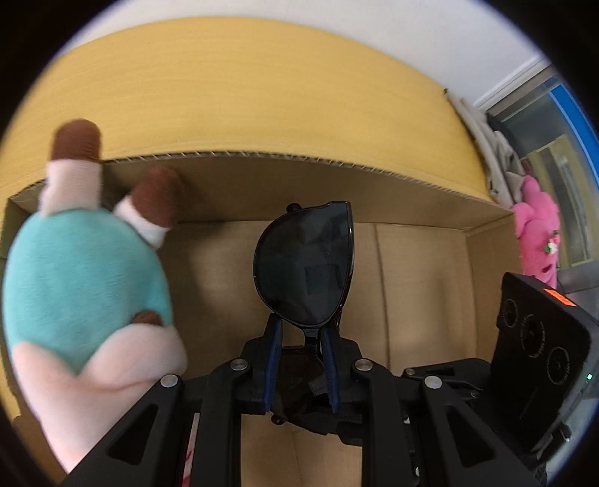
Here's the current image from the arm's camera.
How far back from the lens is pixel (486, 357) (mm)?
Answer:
Roughly 212 millimetres
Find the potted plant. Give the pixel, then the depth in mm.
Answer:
Not found
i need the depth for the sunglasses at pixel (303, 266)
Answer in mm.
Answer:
Roughly 115 millimetres
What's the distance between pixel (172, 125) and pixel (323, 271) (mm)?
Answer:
Roughly 204 millimetres
